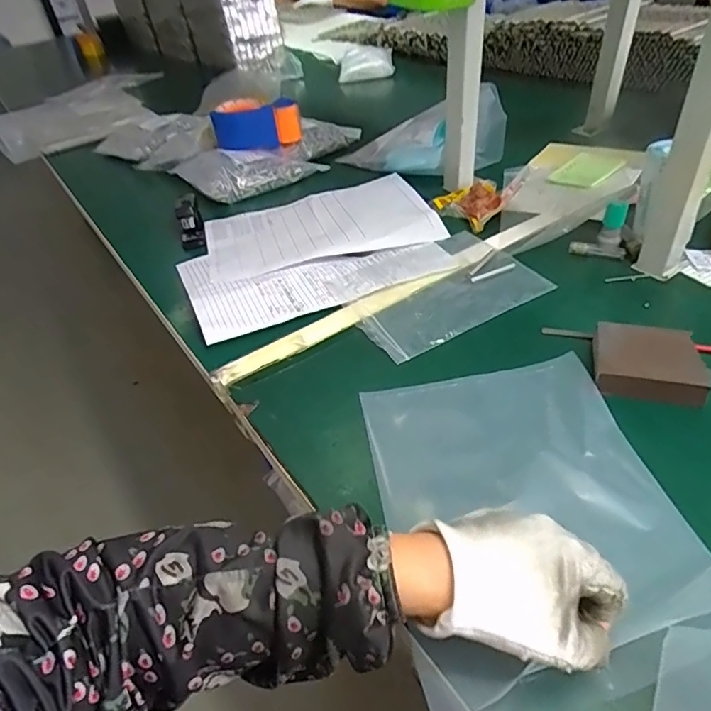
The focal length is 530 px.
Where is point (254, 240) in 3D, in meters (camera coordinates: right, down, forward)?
(-0.137, -0.156, 0.717)

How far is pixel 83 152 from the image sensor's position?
1.134m

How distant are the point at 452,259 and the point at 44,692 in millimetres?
533

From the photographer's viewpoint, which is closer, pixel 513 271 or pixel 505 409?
pixel 505 409

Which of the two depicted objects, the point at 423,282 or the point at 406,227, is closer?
the point at 423,282

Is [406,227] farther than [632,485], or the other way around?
[406,227]

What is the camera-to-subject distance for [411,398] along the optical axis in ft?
1.505

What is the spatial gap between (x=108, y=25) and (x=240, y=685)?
7.757 feet

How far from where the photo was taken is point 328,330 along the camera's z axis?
54.6cm

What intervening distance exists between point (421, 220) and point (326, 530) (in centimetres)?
50.4

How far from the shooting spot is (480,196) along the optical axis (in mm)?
688

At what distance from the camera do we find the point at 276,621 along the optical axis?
253 millimetres

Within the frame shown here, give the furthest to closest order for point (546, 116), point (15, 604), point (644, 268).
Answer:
point (546, 116) > point (644, 268) > point (15, 604)

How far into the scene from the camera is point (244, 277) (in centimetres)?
61.7

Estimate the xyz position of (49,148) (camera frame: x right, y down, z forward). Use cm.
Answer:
(-65.0, -43.9, 112.6)

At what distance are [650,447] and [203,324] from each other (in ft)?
1.368

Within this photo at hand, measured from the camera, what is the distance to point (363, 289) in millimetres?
578

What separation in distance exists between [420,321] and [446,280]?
0.081 m

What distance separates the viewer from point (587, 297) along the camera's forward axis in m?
0.546

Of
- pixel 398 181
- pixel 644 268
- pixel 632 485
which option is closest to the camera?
pixel 632 485

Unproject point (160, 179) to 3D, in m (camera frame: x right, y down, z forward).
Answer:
(-0.361, -0.327, 0.983)

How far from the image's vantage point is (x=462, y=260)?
2.026 feet

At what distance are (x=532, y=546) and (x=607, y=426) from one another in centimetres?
19.2
